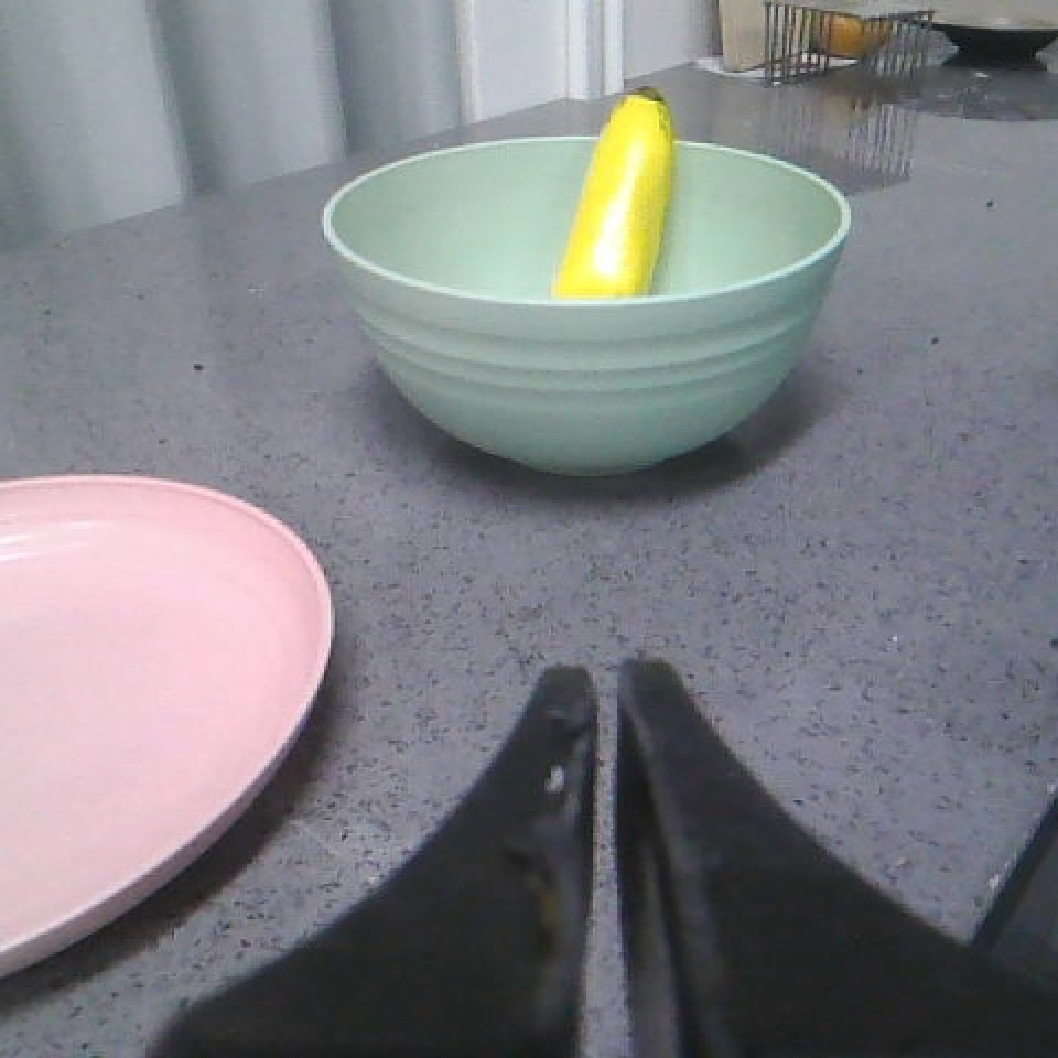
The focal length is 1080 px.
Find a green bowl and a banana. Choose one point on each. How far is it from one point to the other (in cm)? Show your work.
Green bowl: at (446, 241), depth ≈ 47.3 cm
Banana: at (616, 232), depth ≈ 44.3 cm
Difference across the image ≈ 7.3 cm
Depth difference = 47.3 − 44.3 = 3.0 cm
Distance = √(difference across the image² + depth difference²) = √(7.3² + 3.0²) = 7.9 cm
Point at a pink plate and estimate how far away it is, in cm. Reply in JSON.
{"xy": [111, 640], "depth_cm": 32.8}
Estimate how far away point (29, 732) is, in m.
0.30
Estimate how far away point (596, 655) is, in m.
0.33
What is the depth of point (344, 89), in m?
0.82
